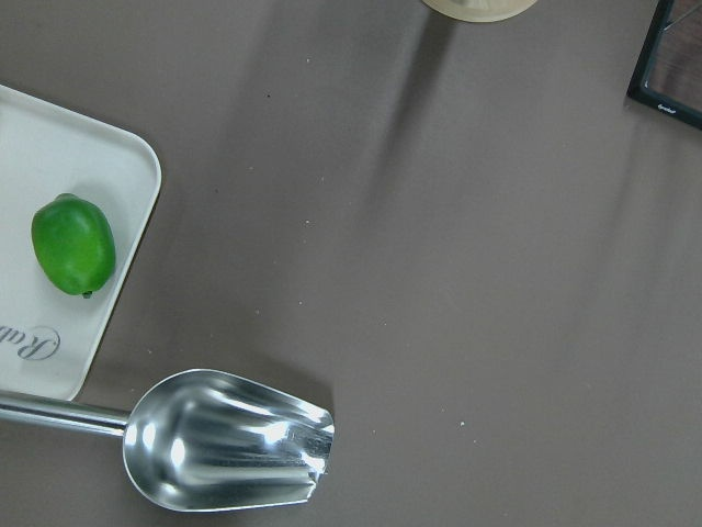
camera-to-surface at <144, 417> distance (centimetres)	34
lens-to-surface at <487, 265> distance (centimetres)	41
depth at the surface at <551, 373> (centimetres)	41
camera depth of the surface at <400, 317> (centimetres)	41
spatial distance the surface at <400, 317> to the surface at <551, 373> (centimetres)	13
